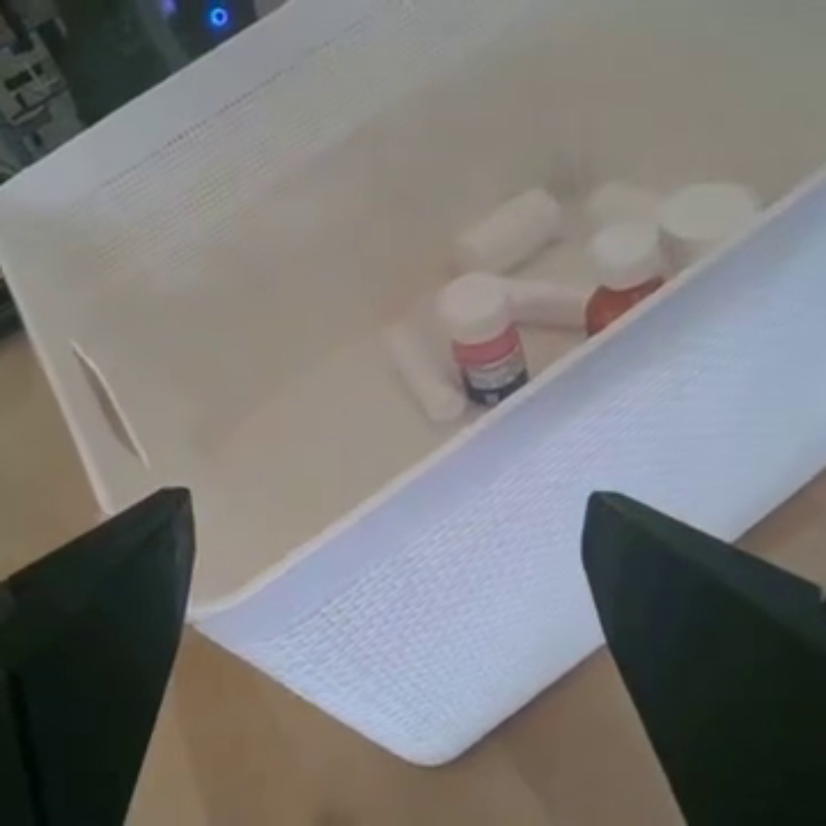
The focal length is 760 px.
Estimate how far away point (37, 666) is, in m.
0.062
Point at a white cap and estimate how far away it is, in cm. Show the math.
Pixel: (629, 242)
Endpoints: (597, 261), (660, 248)
Apparent size = sqrt((660 - 597)^2 + (261 - 248)^2) = 64 px
Actual size ≈ 3.0 cm
Distance = focal length * actual size / apparent size = 760 * 3.0 / 64 = 35.6 cm
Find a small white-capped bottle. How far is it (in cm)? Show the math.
Pixel: (476, 317)
Endpoints: (452, 349), (517, 326)
Apparent size = sqrt((517 - 452)^2 + (349 - 326)^2) = 69 px
Actual size ≈ 3.7 cm
Distance = focal length * actual size / apparent size = 760 * 3.7 / 69 = 40.8 cm
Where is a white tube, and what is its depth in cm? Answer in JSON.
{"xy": [421, 368], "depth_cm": 47.2}
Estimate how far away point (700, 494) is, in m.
0.285
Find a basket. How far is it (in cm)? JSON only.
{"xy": [221, 237], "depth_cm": 45.6}
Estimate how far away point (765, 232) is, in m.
0.196
